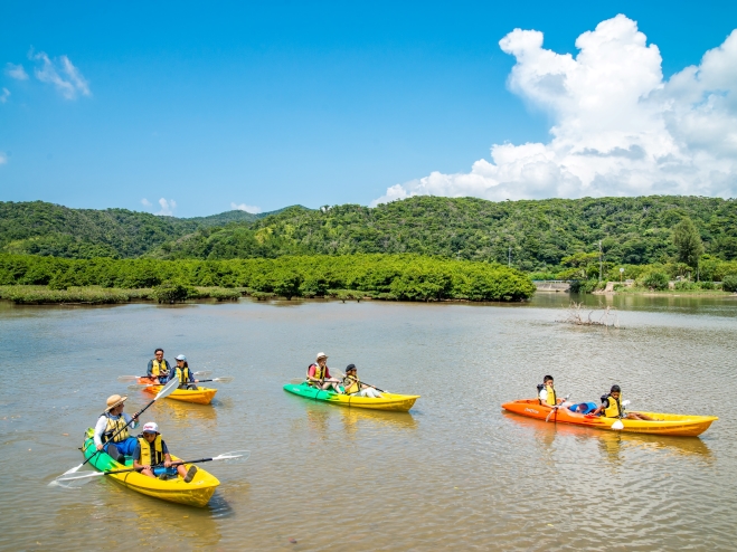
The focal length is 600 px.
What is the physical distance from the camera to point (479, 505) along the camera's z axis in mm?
10039

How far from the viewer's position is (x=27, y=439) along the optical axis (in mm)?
13172

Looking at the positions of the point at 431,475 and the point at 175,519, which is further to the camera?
the point at 431,475

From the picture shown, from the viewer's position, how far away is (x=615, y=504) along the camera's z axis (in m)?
10.1

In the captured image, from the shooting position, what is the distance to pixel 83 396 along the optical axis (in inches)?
682

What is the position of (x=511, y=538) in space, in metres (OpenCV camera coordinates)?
(2.12, 3.89, 8.87)

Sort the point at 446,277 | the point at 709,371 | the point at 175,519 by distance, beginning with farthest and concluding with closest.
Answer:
the point at 446,277
the point at 709,371
the point at 175,519

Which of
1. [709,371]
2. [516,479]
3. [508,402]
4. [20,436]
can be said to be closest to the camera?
[516,479]

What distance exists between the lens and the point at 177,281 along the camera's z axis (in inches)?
2253

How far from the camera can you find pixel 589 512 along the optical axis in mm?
9766

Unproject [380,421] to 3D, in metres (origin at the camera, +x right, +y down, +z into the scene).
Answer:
(0.31, 3.71, 15.23)

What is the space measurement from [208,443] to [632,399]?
12489 mm

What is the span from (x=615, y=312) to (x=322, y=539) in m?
45.6

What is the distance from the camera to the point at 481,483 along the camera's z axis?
11.0m

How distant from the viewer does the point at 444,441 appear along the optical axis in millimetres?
13501

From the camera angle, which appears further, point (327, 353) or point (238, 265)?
point (238, 265)

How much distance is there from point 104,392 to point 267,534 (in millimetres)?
10961

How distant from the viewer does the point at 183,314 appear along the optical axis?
4408 centimetres

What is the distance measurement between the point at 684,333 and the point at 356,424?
26.3 metres

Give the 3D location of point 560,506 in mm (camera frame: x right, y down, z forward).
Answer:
(3216, 3862, 9996)

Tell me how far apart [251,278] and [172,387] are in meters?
55.0

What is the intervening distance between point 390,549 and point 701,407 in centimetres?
1245

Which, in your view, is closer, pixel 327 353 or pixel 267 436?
pixel 267 436
